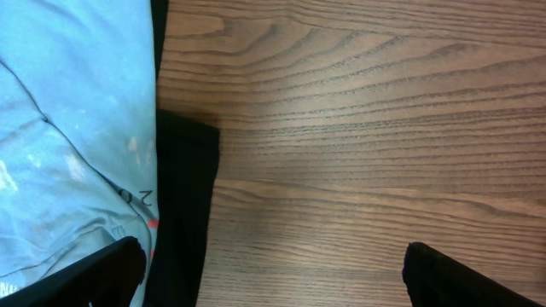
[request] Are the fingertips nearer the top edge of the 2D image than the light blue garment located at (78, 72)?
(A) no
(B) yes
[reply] (A)
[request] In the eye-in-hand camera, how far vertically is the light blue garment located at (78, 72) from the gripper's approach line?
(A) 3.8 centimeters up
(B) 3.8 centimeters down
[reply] (A)
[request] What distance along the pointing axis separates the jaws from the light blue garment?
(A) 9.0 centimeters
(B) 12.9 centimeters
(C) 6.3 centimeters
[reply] (B)
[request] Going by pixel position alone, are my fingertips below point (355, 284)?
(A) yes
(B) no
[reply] (B)
